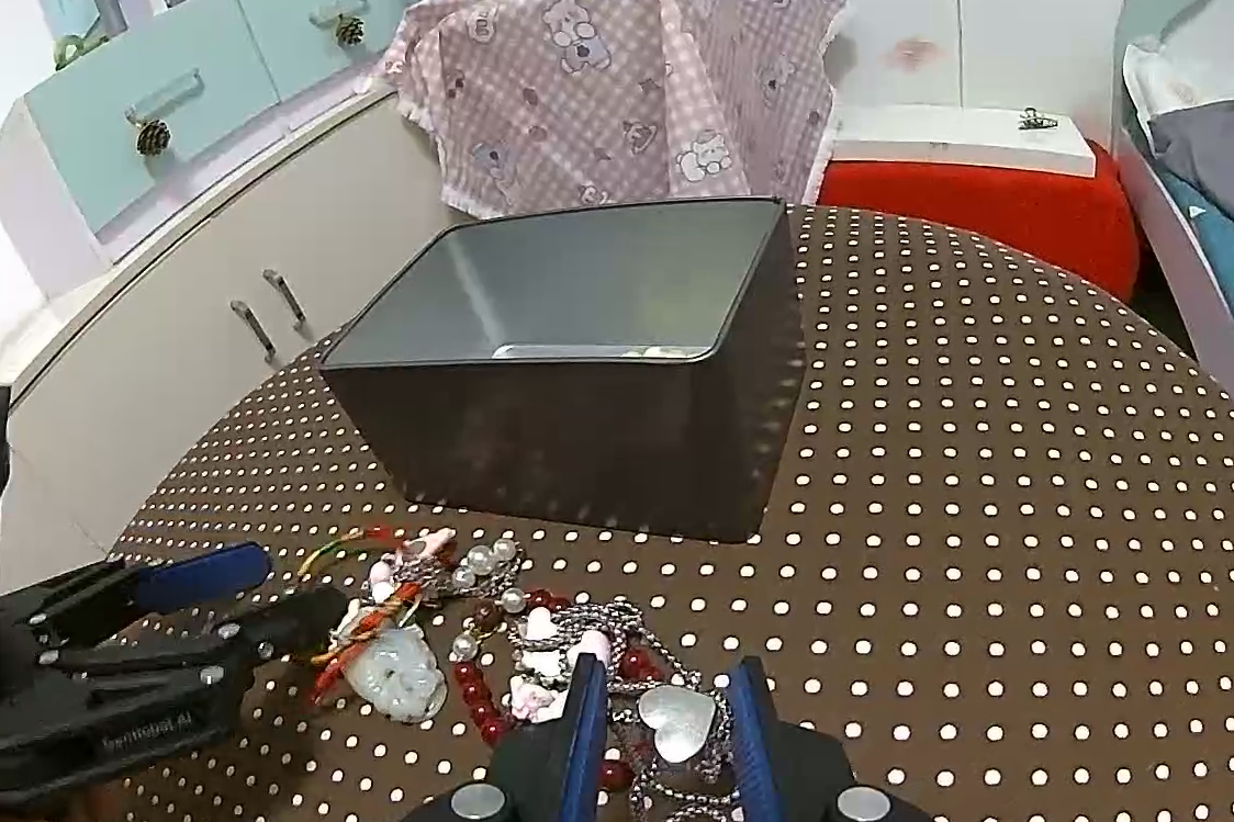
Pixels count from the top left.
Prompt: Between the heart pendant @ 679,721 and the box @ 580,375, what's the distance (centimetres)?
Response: It's about 8.9 centimetres.

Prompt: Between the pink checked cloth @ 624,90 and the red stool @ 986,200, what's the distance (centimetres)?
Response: It's about 74.4 centimetres.

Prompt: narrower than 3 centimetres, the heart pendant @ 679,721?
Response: Yes.

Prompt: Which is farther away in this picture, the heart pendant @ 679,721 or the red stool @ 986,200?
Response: The red stool, it's more distant.

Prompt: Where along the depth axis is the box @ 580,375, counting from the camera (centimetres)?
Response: 16.9 centimetres from the camera.

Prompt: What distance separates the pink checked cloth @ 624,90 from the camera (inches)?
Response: Looks like 33.3 inches.

